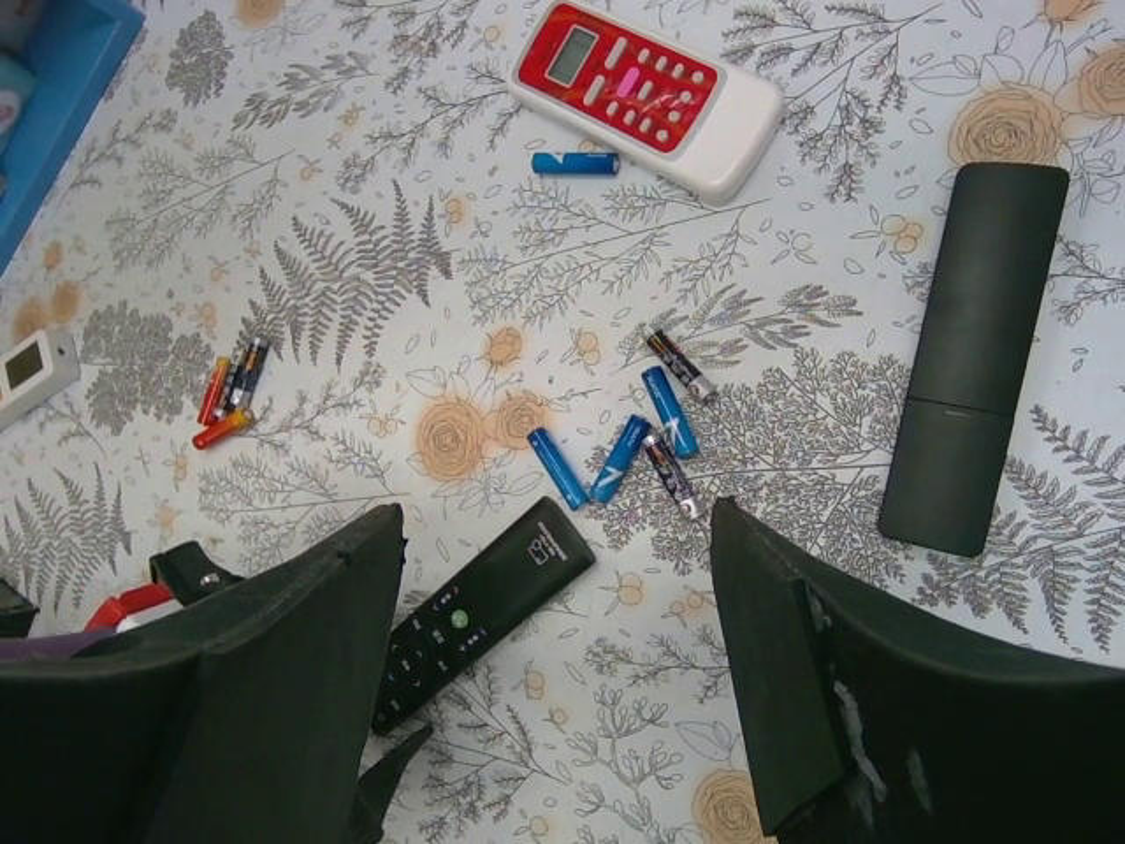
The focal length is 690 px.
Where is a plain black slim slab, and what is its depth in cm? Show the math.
Pixel: (1006, 206)
Edge pixels: (928, 546), (1016, 163)
Size in the image = sqrt((1016 - 928)^2 + (546 - 163)^2) = 393 px
Actual size: about 14.9 cm
Distance from the camera = focal length * actual size / size in the image = 690 * 14.9 / 393 = 26.2 cm
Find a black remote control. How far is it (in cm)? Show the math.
Pixel: (540, 552)
Edge pixels: (441, 589), (490, 648)
Size in the image = sqrt((490 - 441)^2 + (648 - 589)^2) = 77 px
Actual size: about 3.8 cm
Distance from the camera = focal length * actual size / size in the image = 690 * 3.8 / 77 = 34.1 cm
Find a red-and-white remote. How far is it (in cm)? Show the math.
Pixel: (689, 115)
Edge pixels: (618, 147), (674, 44)
Size in the image = sqrt((674 - 618)^2 + (147 - 44)^2) = 117 px
Actual size: about 5.1 cm
Distance from the camera = focal length * actual size / size in the image = 690 * 5.1 / 117 = 30.1 cm
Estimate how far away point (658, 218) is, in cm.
32.4
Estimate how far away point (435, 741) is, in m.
0.355
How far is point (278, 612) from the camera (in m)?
0.087
